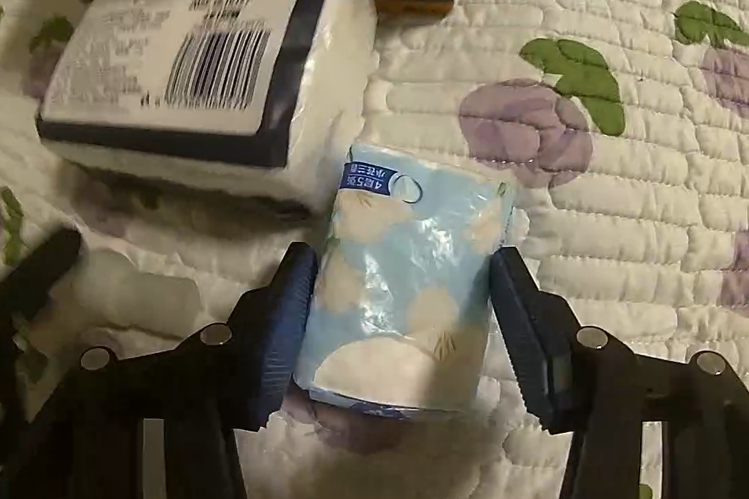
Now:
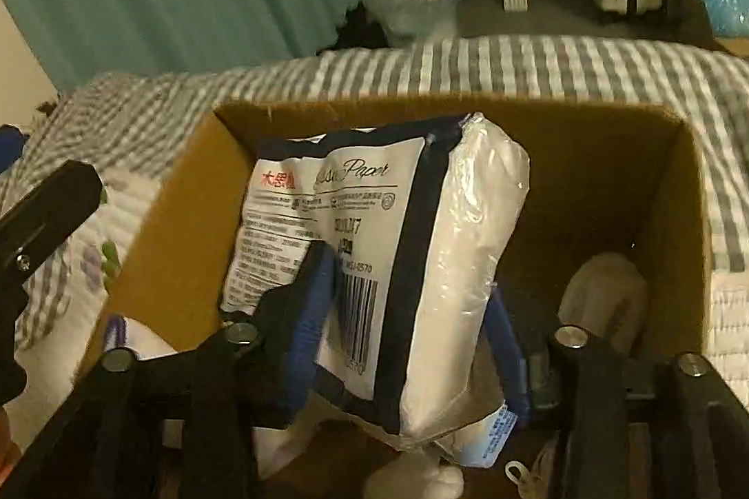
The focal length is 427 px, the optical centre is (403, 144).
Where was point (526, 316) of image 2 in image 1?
on the gripper
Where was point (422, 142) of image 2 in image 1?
moved
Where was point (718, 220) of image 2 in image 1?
out of view
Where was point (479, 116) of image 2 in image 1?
moved
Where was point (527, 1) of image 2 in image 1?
out of view
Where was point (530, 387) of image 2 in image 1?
on the gripper
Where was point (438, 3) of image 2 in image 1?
out of view
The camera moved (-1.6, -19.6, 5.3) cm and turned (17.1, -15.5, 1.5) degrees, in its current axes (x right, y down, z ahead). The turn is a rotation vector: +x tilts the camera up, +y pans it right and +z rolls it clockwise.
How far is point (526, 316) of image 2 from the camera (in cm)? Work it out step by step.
In image 1: it moves with the camera, so can't triangulate
Depth by eye ≈ 8.3 cm
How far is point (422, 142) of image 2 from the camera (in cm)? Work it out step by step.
In image 1: it moved, so can't triangulate
Depth by eye ≈ 10.1 cm
